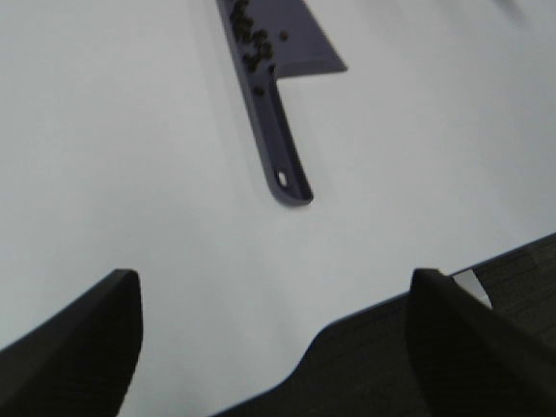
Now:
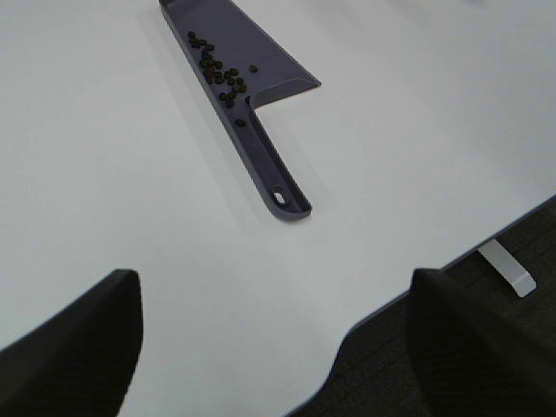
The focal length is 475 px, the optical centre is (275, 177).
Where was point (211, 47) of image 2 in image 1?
[246, 1]
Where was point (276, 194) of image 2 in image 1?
[280, 174]
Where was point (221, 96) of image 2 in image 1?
[246, 57]
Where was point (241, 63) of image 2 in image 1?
[273, 26]
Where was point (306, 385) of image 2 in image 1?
[270, 374]
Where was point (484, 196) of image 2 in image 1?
[484, 225]
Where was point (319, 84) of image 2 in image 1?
[345, 69]
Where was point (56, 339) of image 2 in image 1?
on the gripper
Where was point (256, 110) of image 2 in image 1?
[278, 81]
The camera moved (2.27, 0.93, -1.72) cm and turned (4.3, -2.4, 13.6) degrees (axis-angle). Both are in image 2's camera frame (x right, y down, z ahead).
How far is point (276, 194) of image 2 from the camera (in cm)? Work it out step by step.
In image 1: (280, 174)
Lens distortion: small
With the camera's turn undone = (280, 174) rotated by (-4.3, 2.4, -13.6) degrees = (303, 206)
Shift in x = 303 - 276 = 27 px
Pixels from centre = 303 - 275 = 28 px
Depth = (focal length · move right - pixels from centre · move ahead) / shift = (475 · 2.27 - 28 · (-1.72)) / 27 = (1078.25 - (-48.16)) / 27 = 1126.41 / 27 = 41.7 cm
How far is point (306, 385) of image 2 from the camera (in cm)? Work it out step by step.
In image 1: (270, 374)
Lens distortion: small
With the camera's turn undone = (270, 374) rotated by (-4.3, 2.4, -13.6) degrees = (342, 410)
Shift in x = 342 - 306 = 36 px
Pixels from centre = 342 - 275 = 67 px
Depth = (focal length · move right - pixels from centre · move ahead) / shift = (475 · 2.27 - 67 · (-1.72)) / 36 = (1078.25 - (-115.24)) / 36 = 1193.49 / 36 = 33.2 cm
